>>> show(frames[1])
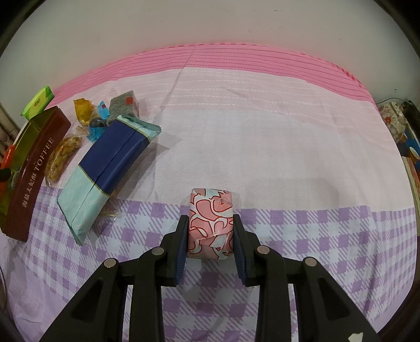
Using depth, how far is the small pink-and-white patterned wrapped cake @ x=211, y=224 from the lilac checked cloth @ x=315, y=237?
9.6 cm

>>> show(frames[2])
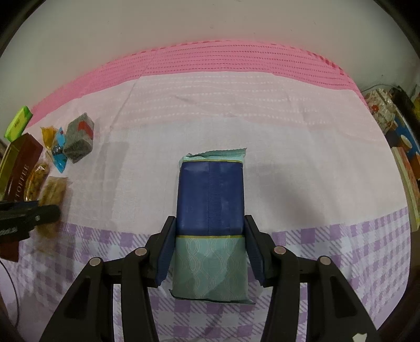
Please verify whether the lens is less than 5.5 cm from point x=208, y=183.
No

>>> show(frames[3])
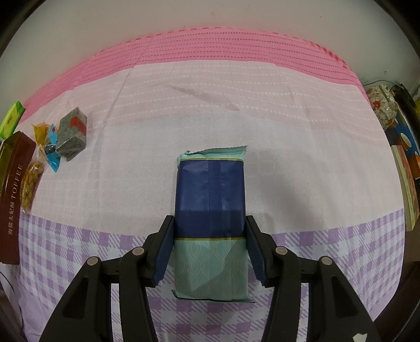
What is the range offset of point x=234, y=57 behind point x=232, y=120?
4.0 cm

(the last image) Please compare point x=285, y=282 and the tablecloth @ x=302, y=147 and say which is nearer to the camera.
Point x=285, y=282

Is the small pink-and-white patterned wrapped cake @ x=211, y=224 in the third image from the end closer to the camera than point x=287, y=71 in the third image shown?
Yes

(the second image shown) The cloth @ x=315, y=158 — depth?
13.7 cm

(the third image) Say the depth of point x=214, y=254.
9.8 cm

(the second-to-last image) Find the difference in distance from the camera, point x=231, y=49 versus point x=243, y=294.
15.5 cm

